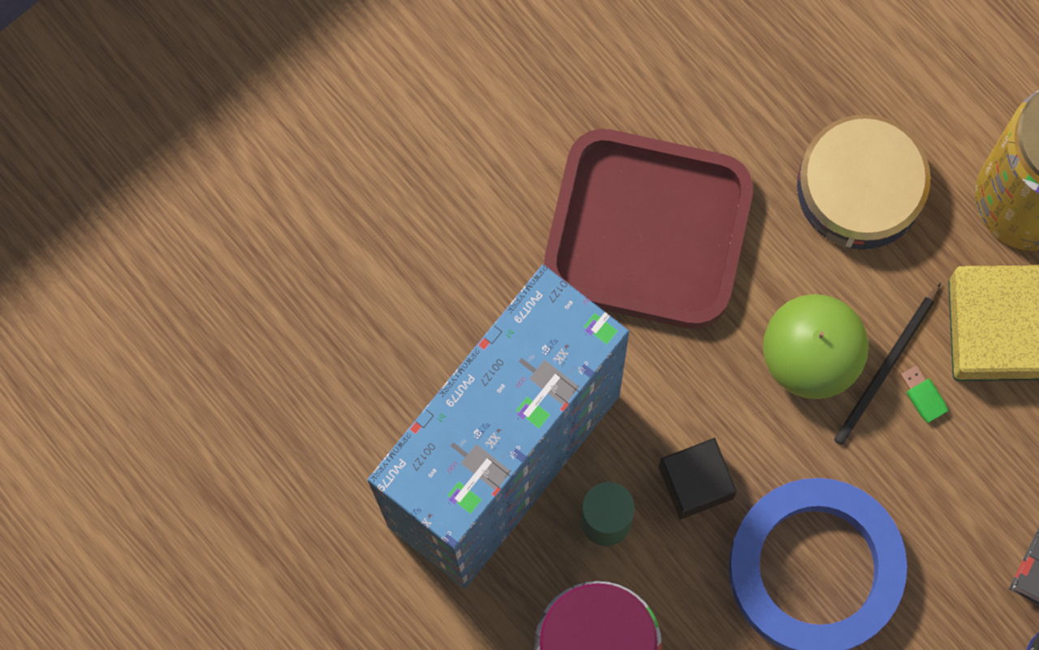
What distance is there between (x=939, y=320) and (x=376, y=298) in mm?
372

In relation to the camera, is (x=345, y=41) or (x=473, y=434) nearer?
(x=473, y=434)

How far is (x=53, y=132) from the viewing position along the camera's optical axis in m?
1.786

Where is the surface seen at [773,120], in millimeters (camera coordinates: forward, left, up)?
(1783, -171, 137)

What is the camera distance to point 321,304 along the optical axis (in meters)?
1.760

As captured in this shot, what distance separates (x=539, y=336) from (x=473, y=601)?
0.250 metres

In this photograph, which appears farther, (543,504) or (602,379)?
(543,504)

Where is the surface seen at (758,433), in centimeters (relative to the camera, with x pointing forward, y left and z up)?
(173.9, -15.6, -7.1)

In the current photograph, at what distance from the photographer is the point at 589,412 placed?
1.652 metres

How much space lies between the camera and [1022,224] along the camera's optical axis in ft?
5.592

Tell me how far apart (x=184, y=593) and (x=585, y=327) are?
0.356 metres

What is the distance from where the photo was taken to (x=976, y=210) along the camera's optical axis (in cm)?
176.9

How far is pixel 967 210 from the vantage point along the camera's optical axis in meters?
1.769

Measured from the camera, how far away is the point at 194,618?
5.635ft

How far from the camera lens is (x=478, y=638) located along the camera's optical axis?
1713mm

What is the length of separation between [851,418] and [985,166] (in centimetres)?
18.5
